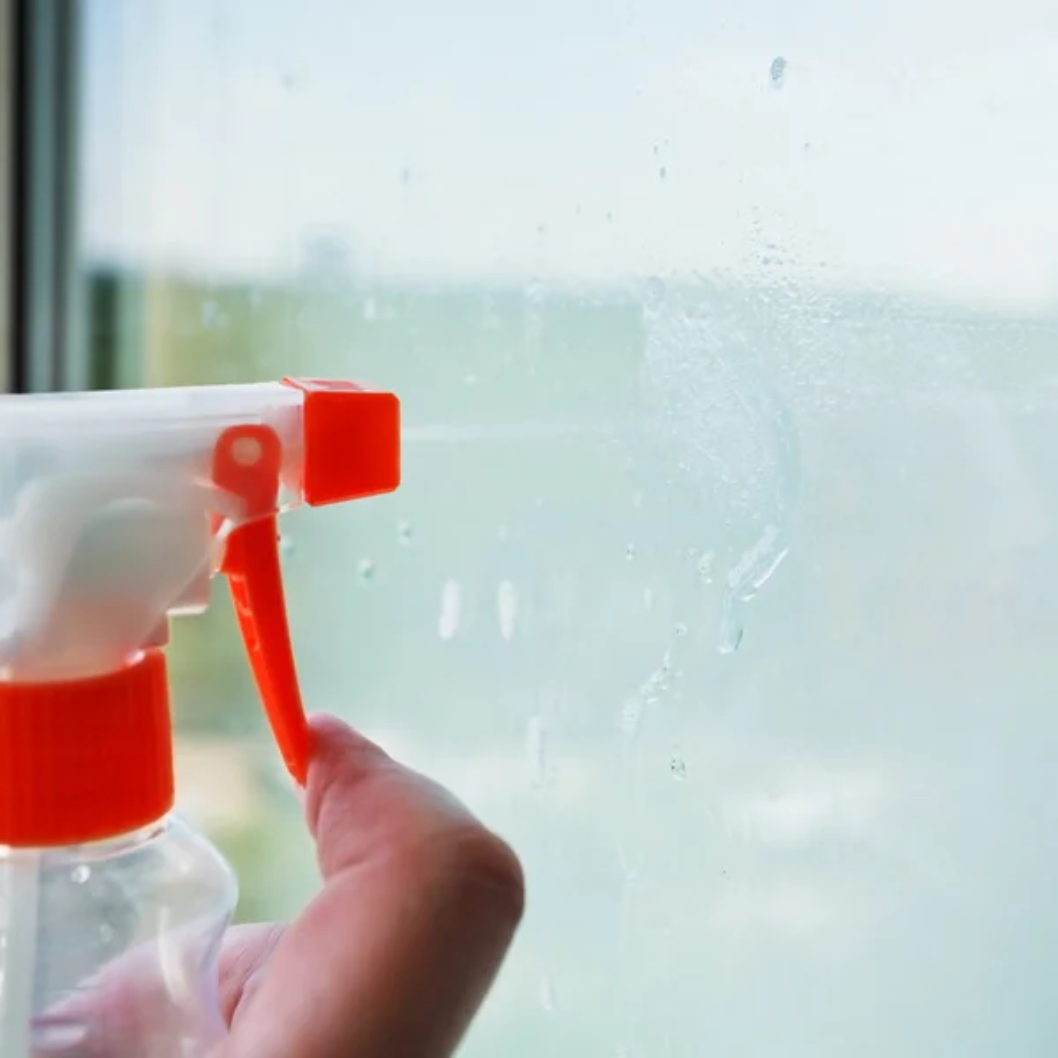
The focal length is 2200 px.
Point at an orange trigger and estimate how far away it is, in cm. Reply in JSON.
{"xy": [263, 581], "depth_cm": 29.8}
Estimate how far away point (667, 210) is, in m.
0.367
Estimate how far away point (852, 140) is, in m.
0.331
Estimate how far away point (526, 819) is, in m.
0.420
